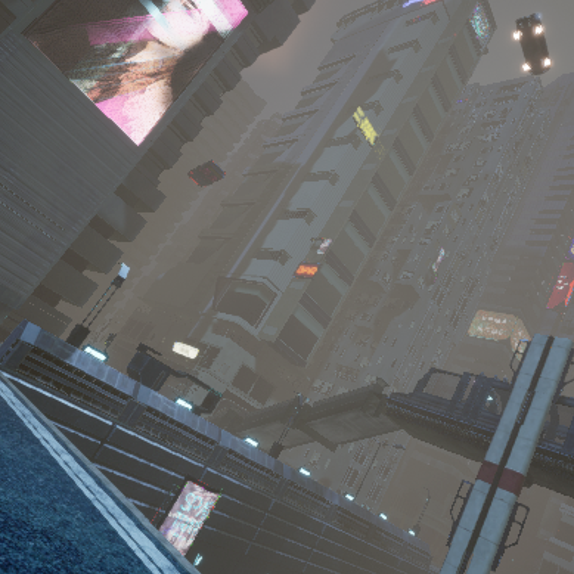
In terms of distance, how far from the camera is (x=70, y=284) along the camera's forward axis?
3488 cm

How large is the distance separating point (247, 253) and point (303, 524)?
34.0m

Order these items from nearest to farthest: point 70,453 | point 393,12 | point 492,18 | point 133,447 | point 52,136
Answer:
point 70,453, point 133,447, point 52,136, point 492,18, point 393,12

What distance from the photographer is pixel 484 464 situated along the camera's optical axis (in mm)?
23353

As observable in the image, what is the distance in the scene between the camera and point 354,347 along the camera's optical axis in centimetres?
6818

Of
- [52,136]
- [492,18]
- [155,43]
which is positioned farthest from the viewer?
[492,18]

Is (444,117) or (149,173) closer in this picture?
(149,173)

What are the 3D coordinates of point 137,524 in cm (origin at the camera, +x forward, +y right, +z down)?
(803, -248, 404)

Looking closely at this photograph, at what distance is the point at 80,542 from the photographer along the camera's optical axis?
593 cm

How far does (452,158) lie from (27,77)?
62525 millimetres

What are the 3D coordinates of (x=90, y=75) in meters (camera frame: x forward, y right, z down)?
(50.15, -18.73, -20.34)

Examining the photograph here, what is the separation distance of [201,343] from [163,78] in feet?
94.7

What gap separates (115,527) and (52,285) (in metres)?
30.3

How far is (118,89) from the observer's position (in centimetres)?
5184

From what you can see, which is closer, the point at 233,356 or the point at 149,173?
the point at 149,173

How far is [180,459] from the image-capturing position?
2517 cm

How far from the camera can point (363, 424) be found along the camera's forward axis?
114ft

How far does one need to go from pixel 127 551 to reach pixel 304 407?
29.6m

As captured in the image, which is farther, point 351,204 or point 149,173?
point 351,204

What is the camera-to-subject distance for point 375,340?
2669 inches

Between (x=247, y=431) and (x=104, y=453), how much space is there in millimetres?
17733

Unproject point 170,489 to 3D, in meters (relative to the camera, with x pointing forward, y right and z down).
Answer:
(24.95, -6.01, 10.70)

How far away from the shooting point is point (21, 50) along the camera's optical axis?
29.7 meters
